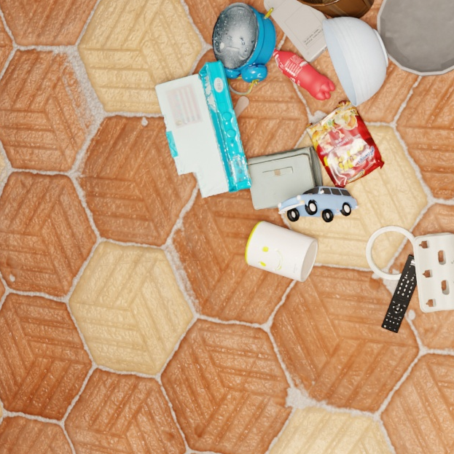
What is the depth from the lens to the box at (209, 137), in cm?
120.7
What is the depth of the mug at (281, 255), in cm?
117.5
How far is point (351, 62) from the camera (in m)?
1.067
